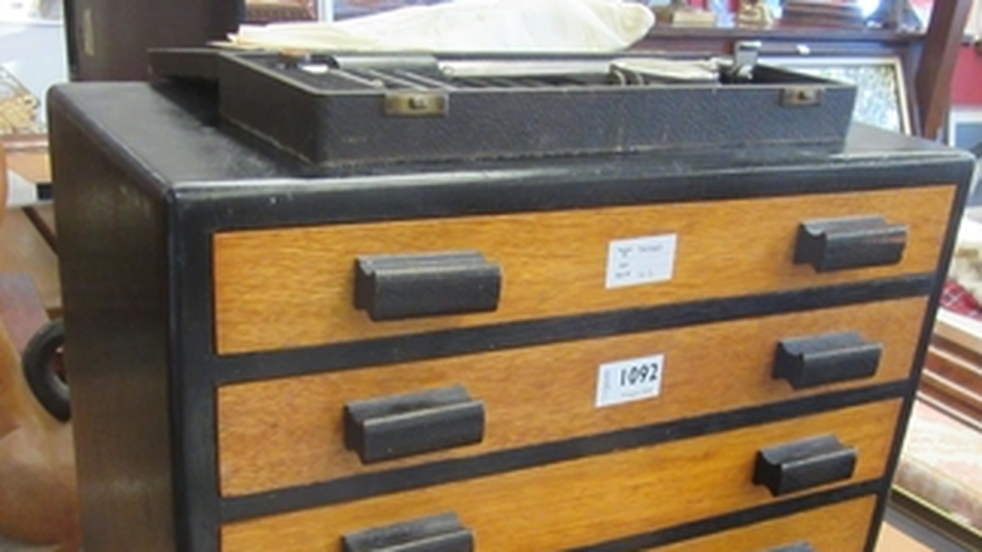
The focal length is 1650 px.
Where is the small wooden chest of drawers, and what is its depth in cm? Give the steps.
Location: (462, 450)
Opposite edges: (89, 541), (916, 350)
Apparent span = sqrt((916 - 89)^2 + (541 - 350)^2) = 849 px
True span ≈ 39.5 cm
Distance from the camera = focal length * true span / apparent span = 1650 * 39.5 / 849 = 76.8 cm
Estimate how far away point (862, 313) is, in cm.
84.2
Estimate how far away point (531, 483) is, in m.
0.779
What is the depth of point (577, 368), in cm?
76.3
